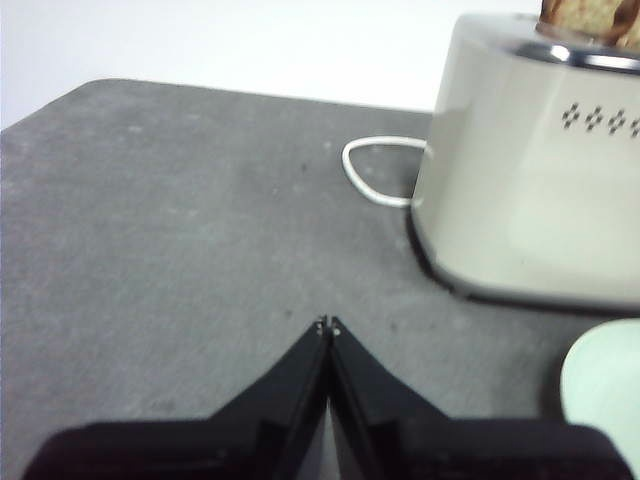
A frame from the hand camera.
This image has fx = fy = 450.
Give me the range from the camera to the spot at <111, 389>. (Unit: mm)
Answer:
255 mm from the camera.
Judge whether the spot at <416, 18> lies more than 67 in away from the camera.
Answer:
Nope
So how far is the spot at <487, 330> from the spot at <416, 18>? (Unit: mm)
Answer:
Roughly 554 mm.
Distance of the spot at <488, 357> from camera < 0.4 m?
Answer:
Yep
